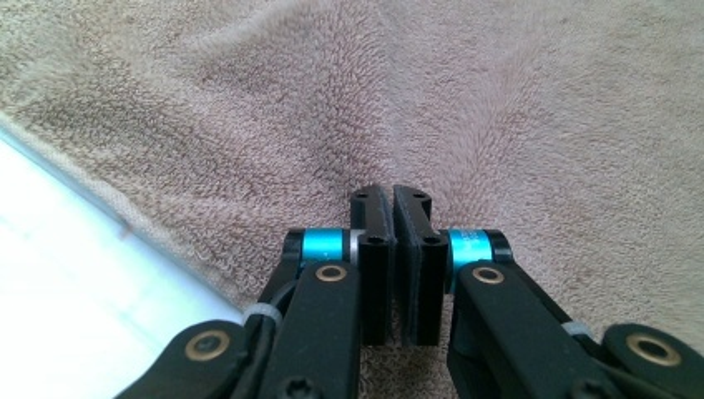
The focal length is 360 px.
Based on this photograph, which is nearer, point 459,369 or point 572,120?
point 459,369

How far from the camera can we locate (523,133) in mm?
159

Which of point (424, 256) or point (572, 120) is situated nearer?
point (424, 256)

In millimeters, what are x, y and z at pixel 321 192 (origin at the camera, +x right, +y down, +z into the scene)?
(-10, -3, 120)

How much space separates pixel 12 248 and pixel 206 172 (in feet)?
0.221

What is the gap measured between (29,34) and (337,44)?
0.128m

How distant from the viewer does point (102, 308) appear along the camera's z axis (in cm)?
10.6

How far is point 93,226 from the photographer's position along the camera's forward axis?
120 millimetres

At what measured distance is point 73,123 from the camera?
0.399 ft

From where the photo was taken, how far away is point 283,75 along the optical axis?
14.7 centimetres

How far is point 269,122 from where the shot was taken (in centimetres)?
13.4

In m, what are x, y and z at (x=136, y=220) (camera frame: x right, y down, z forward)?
(-0.071, 0.007, 0.118)

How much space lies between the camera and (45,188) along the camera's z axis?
12.7cm

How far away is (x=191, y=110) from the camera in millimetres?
130

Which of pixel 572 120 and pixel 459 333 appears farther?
pixel 572 120

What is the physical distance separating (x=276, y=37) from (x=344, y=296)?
131 millimetres

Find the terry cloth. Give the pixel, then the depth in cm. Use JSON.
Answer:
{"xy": [415, 107], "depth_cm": 15.4}

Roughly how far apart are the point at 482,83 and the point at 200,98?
124 millimetres
